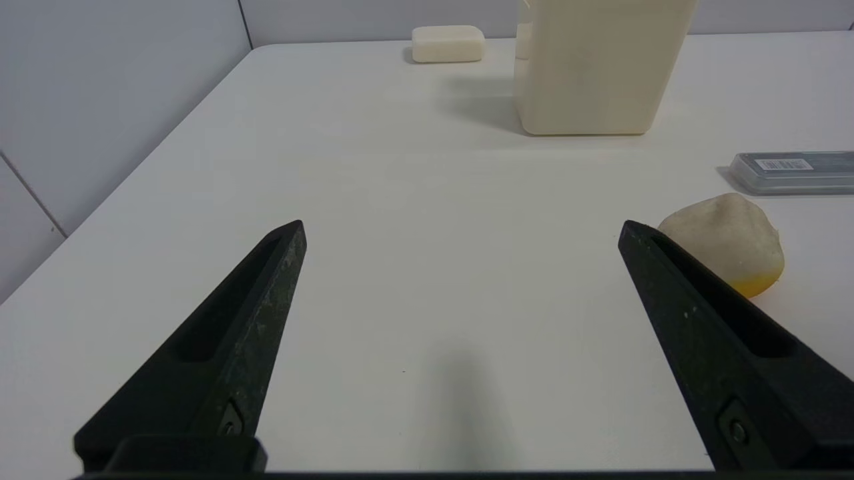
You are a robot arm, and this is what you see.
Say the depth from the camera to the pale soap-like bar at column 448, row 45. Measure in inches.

19.7 in

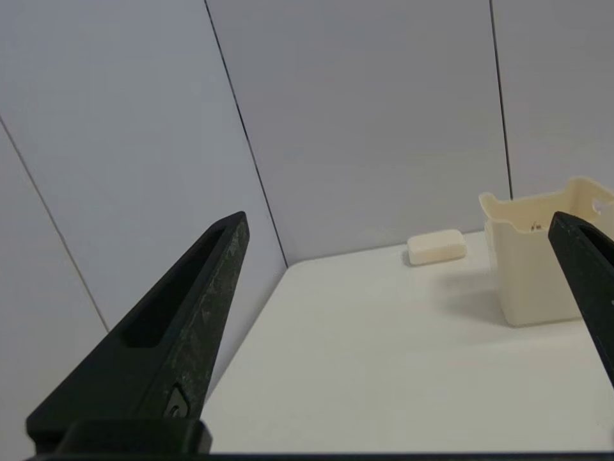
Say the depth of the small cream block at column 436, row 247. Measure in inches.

24.5 in

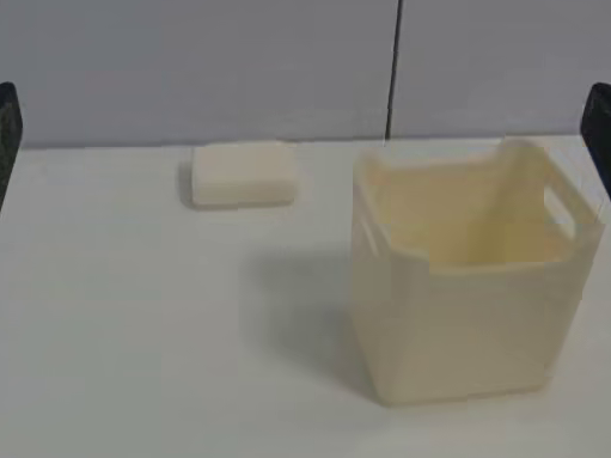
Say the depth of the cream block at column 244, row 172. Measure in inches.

24.1 in

